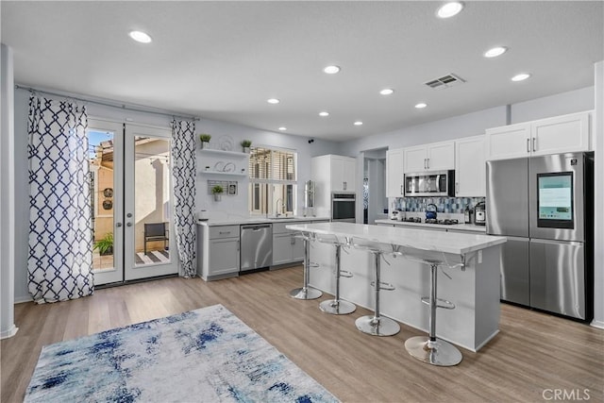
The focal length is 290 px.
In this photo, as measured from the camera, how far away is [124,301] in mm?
3707

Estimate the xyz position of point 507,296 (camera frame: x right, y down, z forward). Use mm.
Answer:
(2530, 1175, 3629)

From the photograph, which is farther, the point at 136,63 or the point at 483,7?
the point at 136,63

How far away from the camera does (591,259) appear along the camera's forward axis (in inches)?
124

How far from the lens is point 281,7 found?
2150mm

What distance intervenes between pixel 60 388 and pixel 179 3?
2.80 meters

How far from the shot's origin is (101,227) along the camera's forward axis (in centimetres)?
427

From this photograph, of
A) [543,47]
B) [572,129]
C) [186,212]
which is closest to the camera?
[543,47]

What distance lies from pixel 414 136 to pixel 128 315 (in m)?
5.31

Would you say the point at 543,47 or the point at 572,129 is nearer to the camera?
the point at 543,47

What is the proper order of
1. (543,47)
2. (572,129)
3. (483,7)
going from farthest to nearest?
1. (572,129)
2. (543,47)
3. (483,7)

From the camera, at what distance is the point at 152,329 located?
289cm

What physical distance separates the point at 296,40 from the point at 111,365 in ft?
10.0

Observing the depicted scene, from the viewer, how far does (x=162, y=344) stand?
2.59m

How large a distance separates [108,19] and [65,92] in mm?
2263

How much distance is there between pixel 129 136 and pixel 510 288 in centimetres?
561

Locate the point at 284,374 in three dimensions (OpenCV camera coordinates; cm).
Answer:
(-13, 127, 216)

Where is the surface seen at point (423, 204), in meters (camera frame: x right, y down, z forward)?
(2.25, 0.05, 5.46)

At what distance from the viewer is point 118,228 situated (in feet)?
14.4

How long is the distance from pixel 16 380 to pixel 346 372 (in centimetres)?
236

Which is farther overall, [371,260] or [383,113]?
[383,113]

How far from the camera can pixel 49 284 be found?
12.1 feet

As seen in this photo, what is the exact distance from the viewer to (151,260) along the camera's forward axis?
4680mm
